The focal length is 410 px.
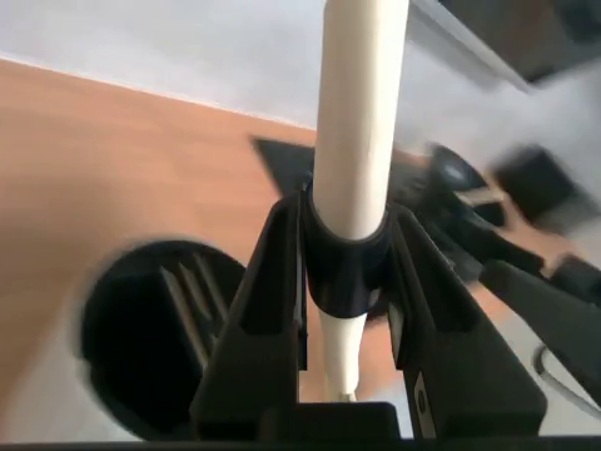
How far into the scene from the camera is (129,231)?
52.5cm

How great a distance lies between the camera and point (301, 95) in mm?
756

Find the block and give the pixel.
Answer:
(348, 125)

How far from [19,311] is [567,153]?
1.85m

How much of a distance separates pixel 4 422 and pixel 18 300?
4.47 inches

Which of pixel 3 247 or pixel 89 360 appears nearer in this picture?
pixel 89 360

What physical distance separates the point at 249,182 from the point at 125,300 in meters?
0.49

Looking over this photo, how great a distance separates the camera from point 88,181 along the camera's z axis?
1.734ft

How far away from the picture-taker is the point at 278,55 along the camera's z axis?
67.8 centimetres

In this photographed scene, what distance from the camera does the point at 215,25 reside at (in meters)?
0.62

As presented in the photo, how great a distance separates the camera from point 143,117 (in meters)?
0.64

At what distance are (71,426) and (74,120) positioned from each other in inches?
17.77

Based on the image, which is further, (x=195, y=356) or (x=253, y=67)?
(x=253, y=67)

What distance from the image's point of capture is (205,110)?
0.74m

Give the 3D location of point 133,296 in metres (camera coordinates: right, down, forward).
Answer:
(-0.102, 0.043, 0.252)

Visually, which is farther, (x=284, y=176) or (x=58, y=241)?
(x=284, y=176)

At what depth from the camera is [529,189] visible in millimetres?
1482

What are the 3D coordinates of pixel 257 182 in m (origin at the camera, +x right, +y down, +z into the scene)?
(-0.076, -0.077, 0.735)
